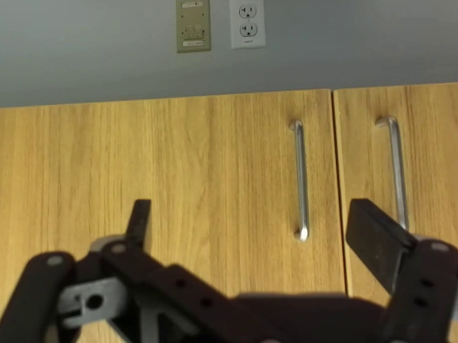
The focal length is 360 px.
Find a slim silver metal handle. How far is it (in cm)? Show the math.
Pixel: (296, 126)
Endpoints: (296, 120), (303, 241)
Size in pixels = sqrt((303 - 296)^2 + (241 - 120)^2) = 121 px
Real size: about 15.3 cm
Distance from the camera = focal length * real size / size in pixels = 360 * 15.3 / 121 = 45.5 cm
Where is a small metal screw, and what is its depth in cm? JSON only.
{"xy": [55, 260], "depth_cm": 10.7}
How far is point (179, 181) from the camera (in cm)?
49.8
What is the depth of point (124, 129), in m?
0.521
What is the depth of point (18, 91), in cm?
80.6
